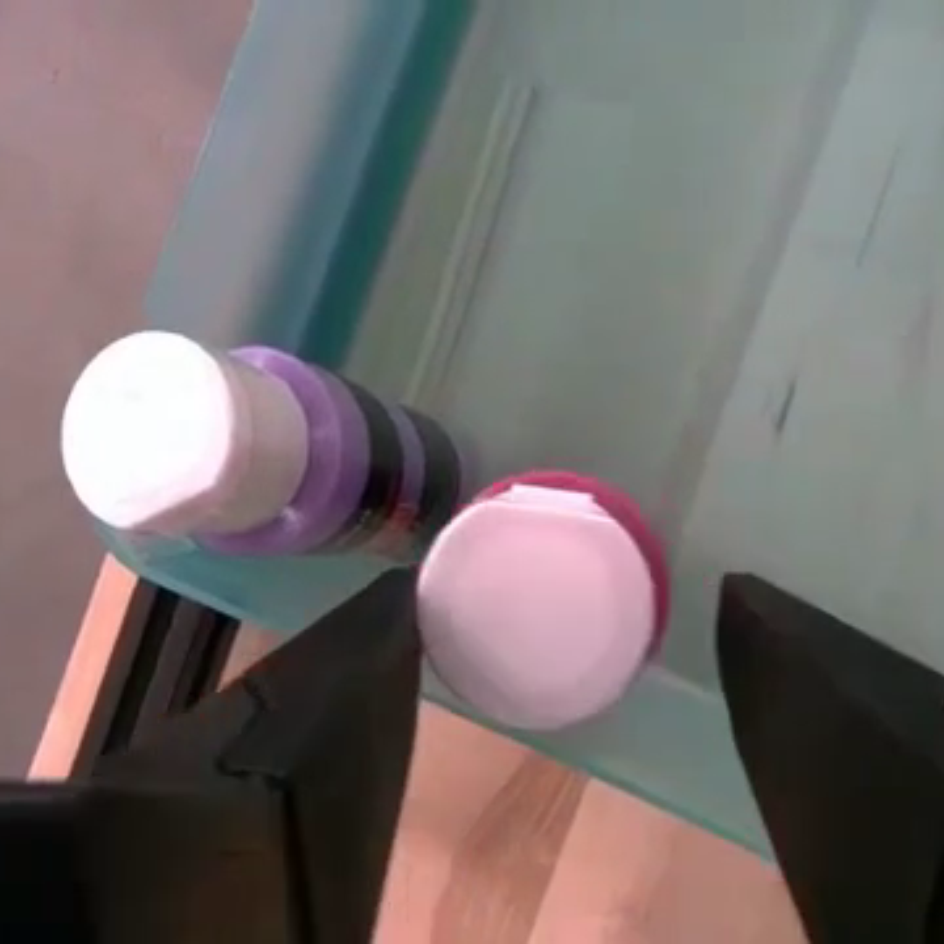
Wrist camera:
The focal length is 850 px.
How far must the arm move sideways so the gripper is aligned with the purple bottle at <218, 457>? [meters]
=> Estimate: 0.045 meters left.
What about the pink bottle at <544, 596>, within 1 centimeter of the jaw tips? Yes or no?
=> No.
